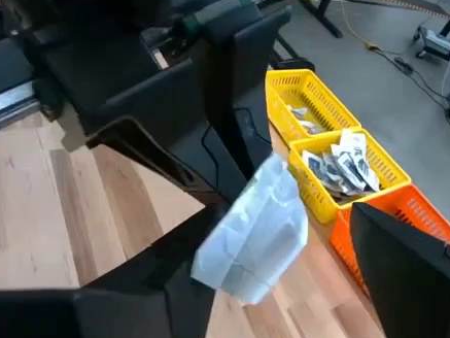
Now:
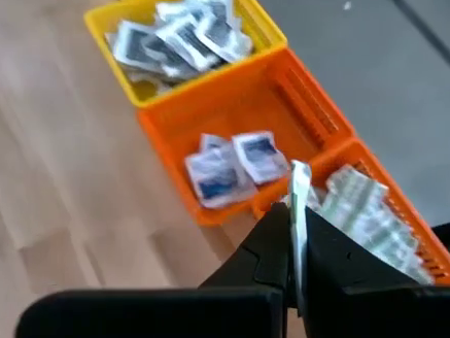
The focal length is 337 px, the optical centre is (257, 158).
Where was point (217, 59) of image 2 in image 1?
[365, 186]
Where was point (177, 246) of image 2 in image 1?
[352, 320]
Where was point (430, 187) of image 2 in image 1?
hidden
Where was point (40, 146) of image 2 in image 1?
hidden
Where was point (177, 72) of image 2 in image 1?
[347, 190]
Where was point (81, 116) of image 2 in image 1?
hidden
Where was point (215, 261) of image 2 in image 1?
[381, 335]
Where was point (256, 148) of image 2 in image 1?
hidden
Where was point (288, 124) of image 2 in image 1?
hidden
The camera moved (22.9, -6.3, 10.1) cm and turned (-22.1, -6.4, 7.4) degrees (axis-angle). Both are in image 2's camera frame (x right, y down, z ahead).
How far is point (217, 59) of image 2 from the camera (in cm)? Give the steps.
In image 1: (365, 186)
Lens distortion: small
Corrected for the turn = (365, 186) rotated by (22.1, 6.4, -7.4) degrees = (410, 32)
Parallax in x = 410 - 217 = 193 px
Pixels from centre = 410 - 257 = 153 px
Depth = (focal length * move right - pixels from centre * move ahead) / parallax = (337 * 22.9 - 153 * 10.1) / 193 = (7717.3 - 1545.3) / 193 = 6172 / 193 = 32.0 cm
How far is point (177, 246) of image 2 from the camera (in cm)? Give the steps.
In image 1: (352, 320)
Lens distortion: small
Corrected for the turn = (352, 320) rotated by (22.1, 6.4, -7.4) degrees = (394, 168)
Parallax in x = 394 - 177 = 217 px
Pixels from centre = 394 - 257 = 137 px
Depth = (focal length * move right - pixels from centre * move ahead) / parallax = (337 * 22.9 - 137 * 10.1) / 217 = (7717.3 - 1383.7) / 217 = 6333.6 / 217 = 29.2 cm
